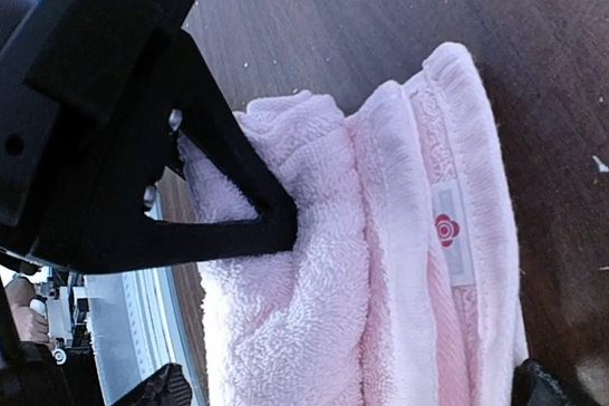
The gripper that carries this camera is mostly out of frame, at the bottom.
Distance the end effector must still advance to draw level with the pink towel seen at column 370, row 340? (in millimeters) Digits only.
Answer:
15
